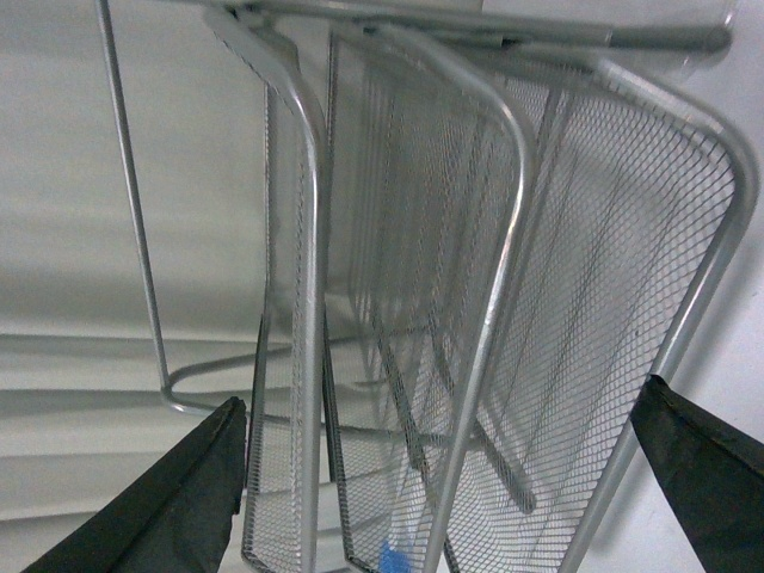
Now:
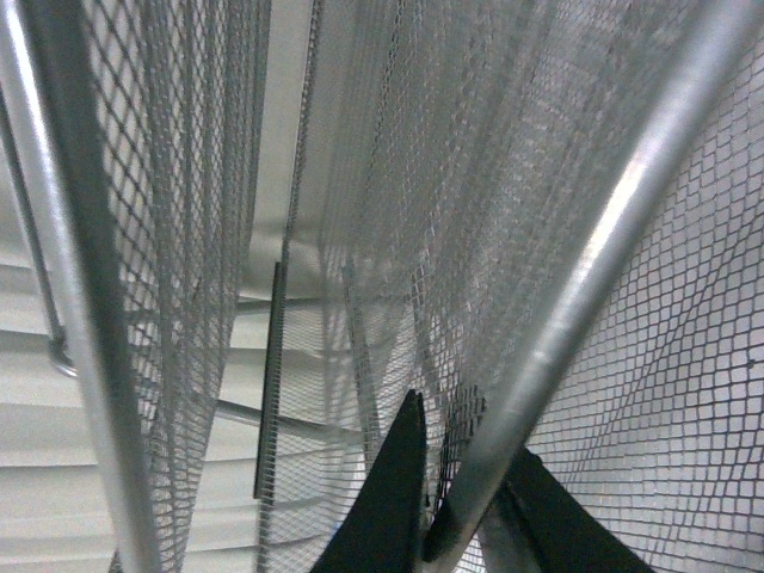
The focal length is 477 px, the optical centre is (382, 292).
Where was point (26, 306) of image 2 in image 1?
[127, 369]
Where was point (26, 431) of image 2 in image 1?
[118, 477]
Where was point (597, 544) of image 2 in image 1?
on the gripper
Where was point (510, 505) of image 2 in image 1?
on the gripper
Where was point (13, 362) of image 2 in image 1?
[113, 415]
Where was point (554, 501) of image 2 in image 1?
on the gripper
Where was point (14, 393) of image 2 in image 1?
[113, 442]
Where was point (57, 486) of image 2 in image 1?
hidden
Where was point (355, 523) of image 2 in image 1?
on the gripper
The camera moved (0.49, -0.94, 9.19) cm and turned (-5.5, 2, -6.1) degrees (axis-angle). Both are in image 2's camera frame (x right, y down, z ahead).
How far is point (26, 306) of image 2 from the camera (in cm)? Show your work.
In image 1: (127, 369)
Lens distortion: small
Corrected for the turn = (127, 369) rotated by (5.5, -2, 6.1) degrees = (103, 295)
Parallax in x = 103 - 26 = 77 px
Pixels from centre = 103 - 382 = -279 px
Depth = (focal length * move right - pixels from centre * move ahead) / parallax = (477 * 0.49 - (-279) * 9.19) / 77 = (233.73 - (-2564.01)) / 77 = 2797.74 / 77 = 36.3 cm
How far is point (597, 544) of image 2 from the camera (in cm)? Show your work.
In image 1: it moves with the camera, so can't triangulate
Estimated depth: about 6.1 cm
